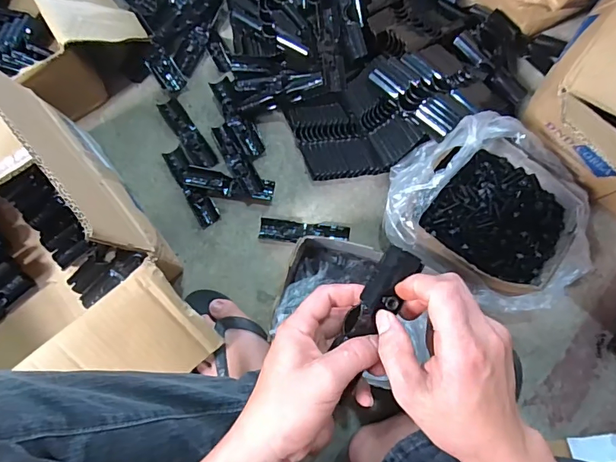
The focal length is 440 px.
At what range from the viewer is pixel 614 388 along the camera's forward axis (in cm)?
59.8

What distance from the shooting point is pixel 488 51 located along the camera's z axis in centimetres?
64.8

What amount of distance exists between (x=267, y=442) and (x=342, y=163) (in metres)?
0.423

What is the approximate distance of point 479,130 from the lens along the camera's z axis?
20.20 inches

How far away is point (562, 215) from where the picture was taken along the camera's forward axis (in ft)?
1.899

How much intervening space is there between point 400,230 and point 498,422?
29.9 cm

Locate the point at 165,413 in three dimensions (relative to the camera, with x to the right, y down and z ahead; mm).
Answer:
(-123, 157, 375)

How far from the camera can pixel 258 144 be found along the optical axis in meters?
0.656

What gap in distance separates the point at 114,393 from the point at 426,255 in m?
0.381

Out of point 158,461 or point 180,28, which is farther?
point 180,28

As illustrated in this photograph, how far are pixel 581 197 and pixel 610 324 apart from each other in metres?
0.192

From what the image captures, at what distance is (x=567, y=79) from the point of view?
535mm

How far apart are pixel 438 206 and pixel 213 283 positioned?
329 millimetres

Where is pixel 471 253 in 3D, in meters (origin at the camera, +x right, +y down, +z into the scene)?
(0.212, 0.029, 0.568)

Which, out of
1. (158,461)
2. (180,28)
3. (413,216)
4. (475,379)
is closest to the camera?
(475,379)

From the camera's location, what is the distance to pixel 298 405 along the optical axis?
0.924ft

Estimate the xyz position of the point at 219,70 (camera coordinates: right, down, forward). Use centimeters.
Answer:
(-13.7, -24.7, 67.3)

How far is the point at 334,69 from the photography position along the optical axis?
0.615 metres

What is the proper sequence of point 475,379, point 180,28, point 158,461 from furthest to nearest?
1. point 180,28
2. point 158,461
3. point 475,379

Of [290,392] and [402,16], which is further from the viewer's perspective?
[402,16]

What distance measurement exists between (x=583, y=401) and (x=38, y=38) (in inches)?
35.44

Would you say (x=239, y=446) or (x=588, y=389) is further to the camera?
(x=588, y=389)

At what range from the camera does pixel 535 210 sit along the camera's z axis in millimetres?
580
